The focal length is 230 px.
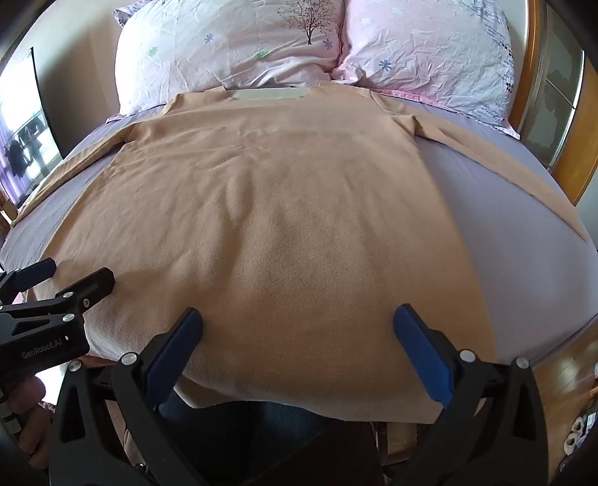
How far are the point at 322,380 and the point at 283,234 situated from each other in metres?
0.07

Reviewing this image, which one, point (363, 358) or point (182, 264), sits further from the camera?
point (182, 264)

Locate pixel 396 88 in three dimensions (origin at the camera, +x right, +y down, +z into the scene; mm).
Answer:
(207, -315, 350)

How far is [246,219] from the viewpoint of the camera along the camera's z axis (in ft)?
0.39

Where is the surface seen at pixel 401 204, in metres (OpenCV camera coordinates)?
(0.067, -0.024, 0.129)

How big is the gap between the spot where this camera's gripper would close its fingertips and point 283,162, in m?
0.10

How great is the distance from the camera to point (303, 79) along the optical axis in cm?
33.7

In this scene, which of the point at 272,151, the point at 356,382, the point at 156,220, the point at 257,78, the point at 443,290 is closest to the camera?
the point at 356,382

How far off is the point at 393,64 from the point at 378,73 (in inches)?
1.58

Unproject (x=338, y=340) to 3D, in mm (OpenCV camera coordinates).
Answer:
(17, 37, 80)

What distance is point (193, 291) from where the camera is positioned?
9.3 centimetres

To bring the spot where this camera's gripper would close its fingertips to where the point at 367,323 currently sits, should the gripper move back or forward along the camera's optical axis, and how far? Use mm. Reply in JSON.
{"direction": "back", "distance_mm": 45}

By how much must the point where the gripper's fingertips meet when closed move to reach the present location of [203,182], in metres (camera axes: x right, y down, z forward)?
(-0.064, -0.078, 0.014)

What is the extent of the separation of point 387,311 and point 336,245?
0.04 meters

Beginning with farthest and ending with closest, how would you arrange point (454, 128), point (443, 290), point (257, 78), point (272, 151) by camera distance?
point (257, 78)
point (454, 128)
point (272, 151)
point (443, 290)

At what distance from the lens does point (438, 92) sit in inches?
12.99

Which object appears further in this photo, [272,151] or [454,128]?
[454,128]

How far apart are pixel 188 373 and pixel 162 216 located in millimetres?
95

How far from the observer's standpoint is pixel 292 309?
8.8 centimetres

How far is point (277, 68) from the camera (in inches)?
12.77

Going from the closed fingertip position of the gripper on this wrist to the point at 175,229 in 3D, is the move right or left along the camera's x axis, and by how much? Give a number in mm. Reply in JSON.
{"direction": "left", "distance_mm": 69}

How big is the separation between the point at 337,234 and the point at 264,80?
0.38 metres

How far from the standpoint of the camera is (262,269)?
0.10 m

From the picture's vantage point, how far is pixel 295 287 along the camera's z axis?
0.310 feet

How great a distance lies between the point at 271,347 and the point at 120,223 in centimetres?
13.1

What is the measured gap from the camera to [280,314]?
0.09 m

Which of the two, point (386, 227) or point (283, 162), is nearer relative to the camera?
point (386, 227)
